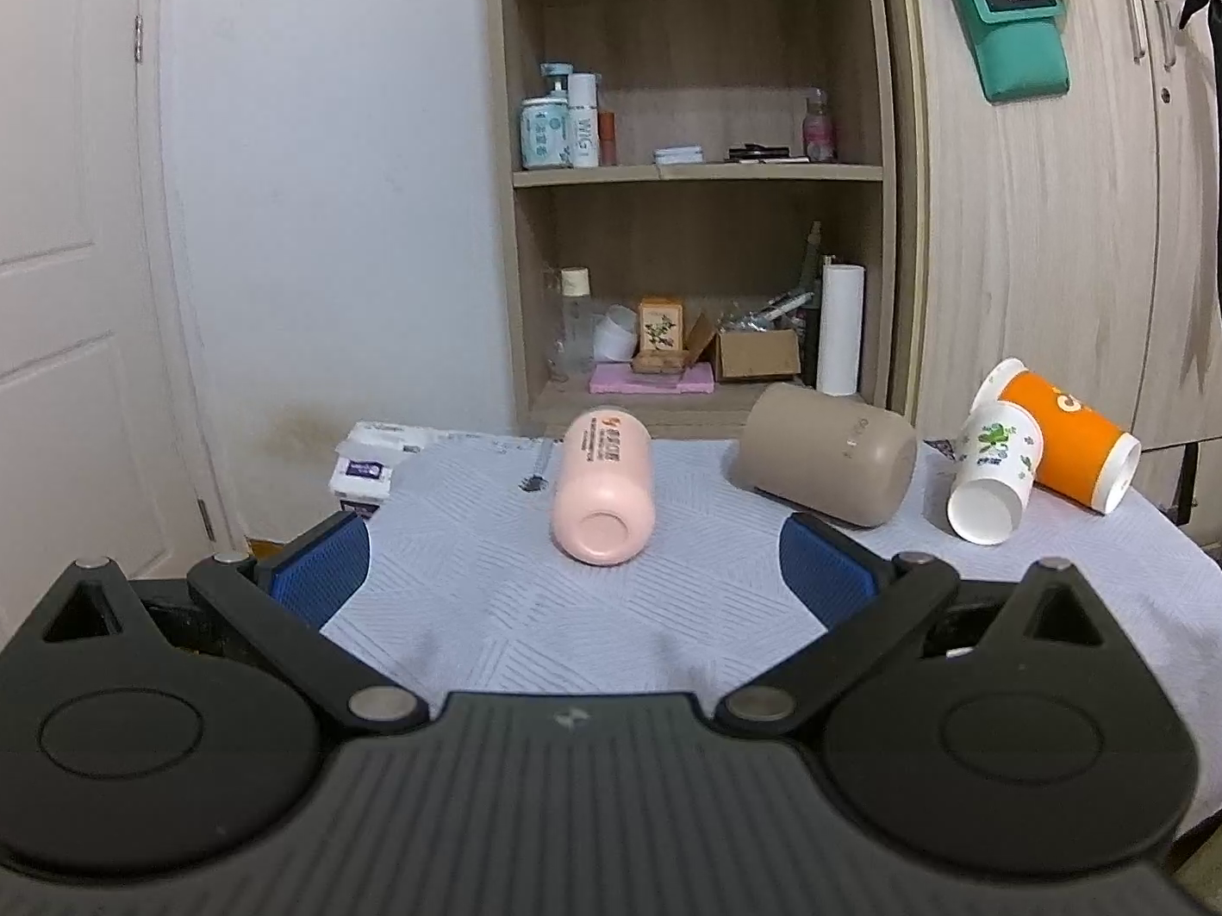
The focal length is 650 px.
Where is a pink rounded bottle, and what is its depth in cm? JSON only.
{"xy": [604, 495], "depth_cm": 34.6}
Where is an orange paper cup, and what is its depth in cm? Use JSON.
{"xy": [1087, 463], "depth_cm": 33.6}
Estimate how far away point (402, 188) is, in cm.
114.6
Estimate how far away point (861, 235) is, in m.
0.796
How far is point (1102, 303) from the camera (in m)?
0.610
